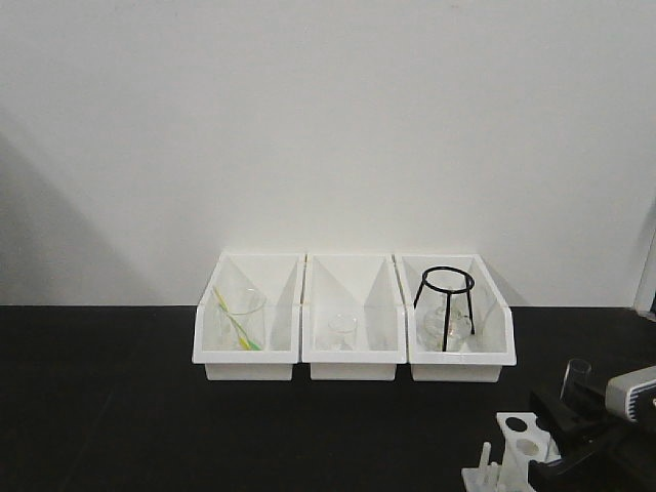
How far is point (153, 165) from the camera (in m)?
0.86
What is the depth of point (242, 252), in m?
0.92
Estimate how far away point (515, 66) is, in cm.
79.1
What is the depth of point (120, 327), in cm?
92.3
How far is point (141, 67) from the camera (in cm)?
79.6
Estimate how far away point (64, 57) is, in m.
0.78
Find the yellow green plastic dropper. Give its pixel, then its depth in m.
(245, 339), 0.846 m
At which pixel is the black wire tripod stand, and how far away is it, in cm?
(447, 280), 92.0 cm
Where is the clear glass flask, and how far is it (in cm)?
(433, 310), 94.7 cm
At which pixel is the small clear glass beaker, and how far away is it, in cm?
(341, 327), 88.4 cm
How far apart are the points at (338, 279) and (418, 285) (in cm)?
14.7
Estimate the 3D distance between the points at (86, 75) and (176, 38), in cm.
15.8
